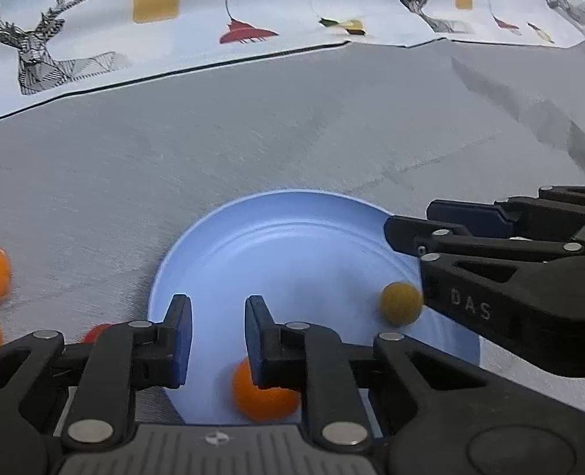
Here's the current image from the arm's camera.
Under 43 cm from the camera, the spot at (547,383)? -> Yes.
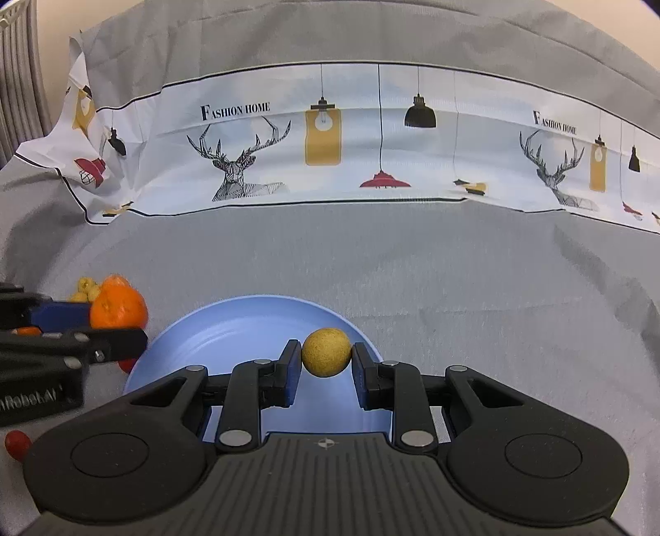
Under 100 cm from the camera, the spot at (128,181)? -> Yes.
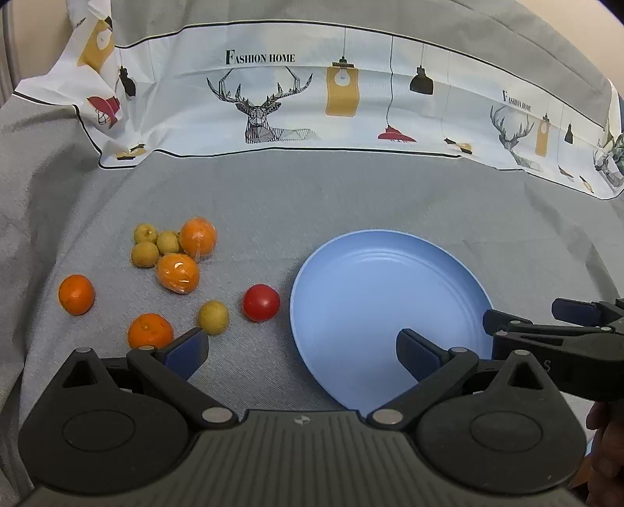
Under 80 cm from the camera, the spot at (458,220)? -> Yes.
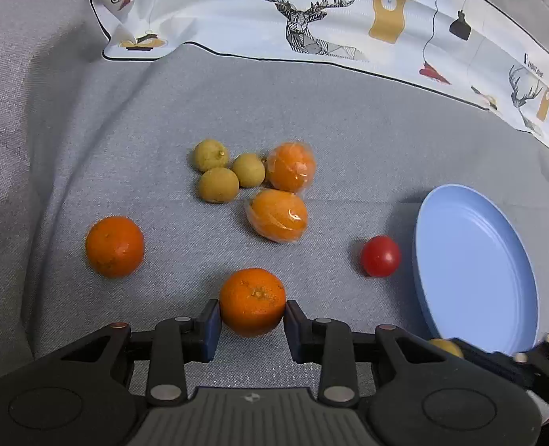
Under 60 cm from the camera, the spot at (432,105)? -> Yes.
